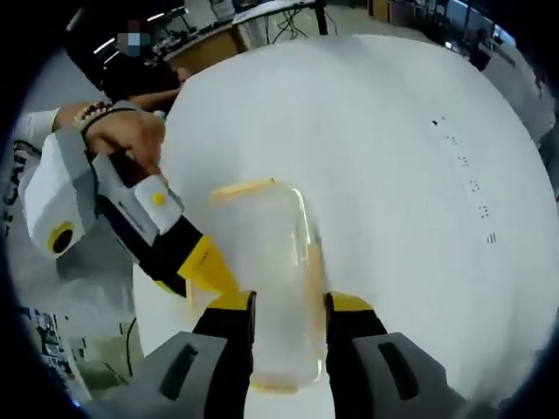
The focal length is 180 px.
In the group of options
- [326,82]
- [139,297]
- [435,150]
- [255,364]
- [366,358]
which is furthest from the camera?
[326,82]

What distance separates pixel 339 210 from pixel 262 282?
120mm

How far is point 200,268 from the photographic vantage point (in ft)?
0.333

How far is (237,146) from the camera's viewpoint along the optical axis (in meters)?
0.276

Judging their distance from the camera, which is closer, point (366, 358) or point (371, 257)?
point (366, 358)

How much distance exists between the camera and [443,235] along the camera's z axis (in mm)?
166

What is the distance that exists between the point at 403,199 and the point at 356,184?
63mm

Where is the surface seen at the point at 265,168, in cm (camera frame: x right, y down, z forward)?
(-2.8, -6.0, 24.7)

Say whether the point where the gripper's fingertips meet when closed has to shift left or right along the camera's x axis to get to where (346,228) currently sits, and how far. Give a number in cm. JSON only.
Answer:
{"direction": "right", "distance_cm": 5.5}

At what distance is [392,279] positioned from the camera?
0.552 feet

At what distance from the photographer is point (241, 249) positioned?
218 mm

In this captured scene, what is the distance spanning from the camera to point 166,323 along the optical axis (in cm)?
20.2

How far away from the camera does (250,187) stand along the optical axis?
242 mm

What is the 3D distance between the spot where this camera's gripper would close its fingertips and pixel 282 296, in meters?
0.074

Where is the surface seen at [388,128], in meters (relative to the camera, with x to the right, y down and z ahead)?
(0.154, -0.127, 0.229)

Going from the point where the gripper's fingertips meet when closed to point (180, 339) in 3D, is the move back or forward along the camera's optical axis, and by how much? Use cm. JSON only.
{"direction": "back", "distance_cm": 7.8}

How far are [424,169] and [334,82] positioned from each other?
235mm

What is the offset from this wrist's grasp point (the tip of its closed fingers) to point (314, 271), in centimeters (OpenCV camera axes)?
(1.8, 0.8, 6.4)

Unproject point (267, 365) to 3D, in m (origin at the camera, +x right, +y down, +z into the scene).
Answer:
(-0.022, 0.180, 0.162)

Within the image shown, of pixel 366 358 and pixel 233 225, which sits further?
pixel 233 225

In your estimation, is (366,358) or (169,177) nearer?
(366,358)

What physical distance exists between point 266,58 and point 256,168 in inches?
15.54

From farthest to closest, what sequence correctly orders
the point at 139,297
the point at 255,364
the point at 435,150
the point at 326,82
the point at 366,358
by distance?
the point at 326,82 > the point at 139,297 > the point at 435,150 > the point at 255,364 > the point at 366,358

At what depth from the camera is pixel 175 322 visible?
0.201m

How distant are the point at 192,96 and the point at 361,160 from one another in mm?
481

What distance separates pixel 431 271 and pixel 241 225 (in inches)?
9.52

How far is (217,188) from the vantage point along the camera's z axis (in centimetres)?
25.6
